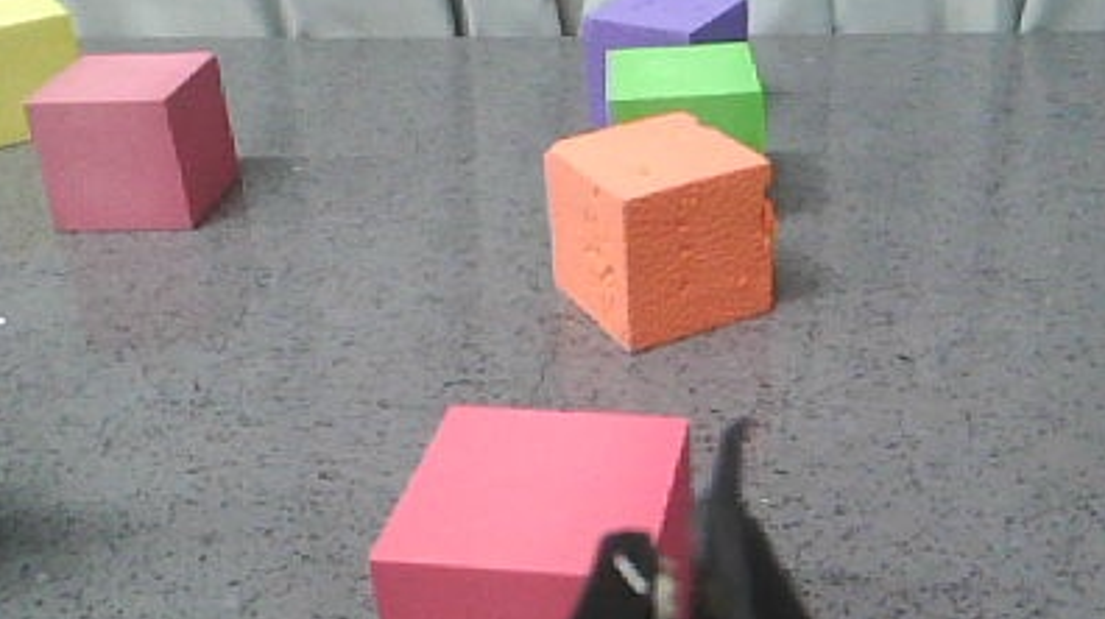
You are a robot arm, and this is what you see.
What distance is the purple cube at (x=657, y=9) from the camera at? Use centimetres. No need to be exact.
65 cm.
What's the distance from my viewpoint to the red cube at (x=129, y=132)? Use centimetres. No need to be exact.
57 cm.
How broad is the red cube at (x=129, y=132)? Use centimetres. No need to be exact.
8 cm.
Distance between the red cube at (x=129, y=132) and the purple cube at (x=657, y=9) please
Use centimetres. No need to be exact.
24 cm.
